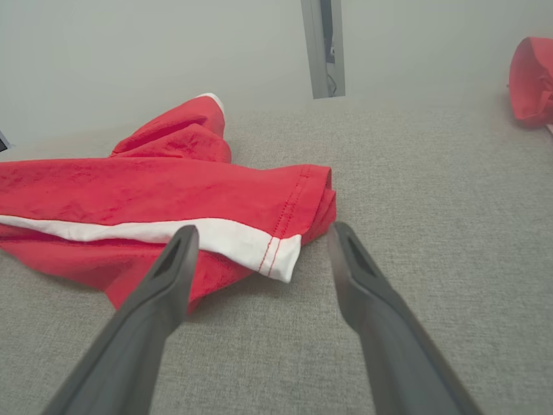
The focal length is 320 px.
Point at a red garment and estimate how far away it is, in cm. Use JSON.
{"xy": [82, 215], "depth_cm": 22.5}
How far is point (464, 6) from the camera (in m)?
0.543
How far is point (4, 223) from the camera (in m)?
0.246
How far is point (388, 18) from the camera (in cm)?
58.3
